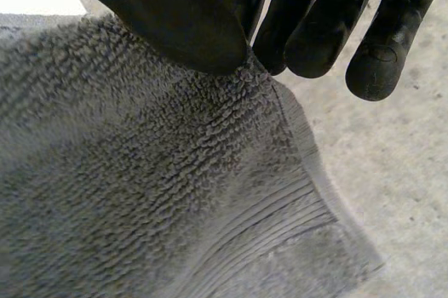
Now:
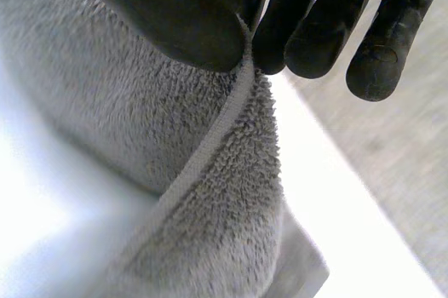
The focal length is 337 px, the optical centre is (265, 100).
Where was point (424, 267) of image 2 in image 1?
out of view
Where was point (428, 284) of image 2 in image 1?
out of view
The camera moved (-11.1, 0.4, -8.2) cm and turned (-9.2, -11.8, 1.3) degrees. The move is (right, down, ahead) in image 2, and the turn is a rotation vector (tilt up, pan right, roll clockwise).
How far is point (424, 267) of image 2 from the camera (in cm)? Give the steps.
Match in image 1: out of view, so can't triangulate
Depth by eye: about 61.3 cm
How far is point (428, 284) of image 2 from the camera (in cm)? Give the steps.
Match in image 1: out of view, so can't triangulate
Depth by eye: about 59.6 cm
